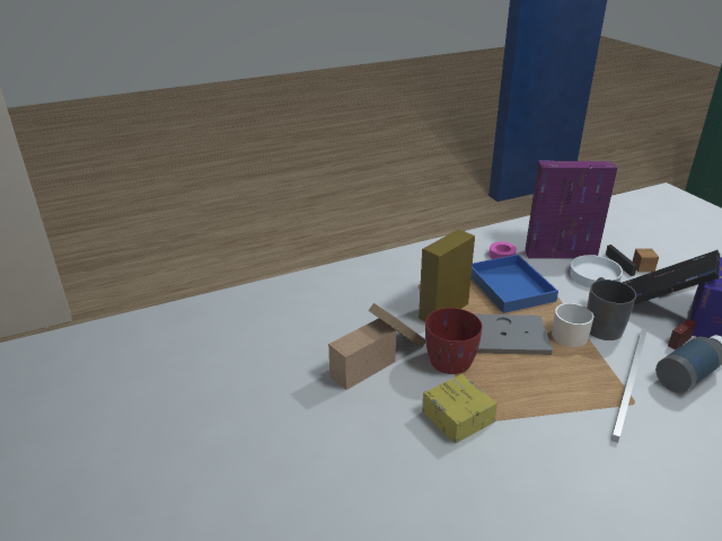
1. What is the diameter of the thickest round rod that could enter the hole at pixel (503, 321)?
~2.6 centimeters
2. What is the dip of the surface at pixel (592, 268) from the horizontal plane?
~1°
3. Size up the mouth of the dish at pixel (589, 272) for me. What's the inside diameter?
~9.2 centimeters
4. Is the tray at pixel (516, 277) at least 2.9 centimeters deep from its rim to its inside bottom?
No
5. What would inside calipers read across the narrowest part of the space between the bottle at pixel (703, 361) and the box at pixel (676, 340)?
~1.9 centimeters
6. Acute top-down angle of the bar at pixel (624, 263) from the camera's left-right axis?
~75°
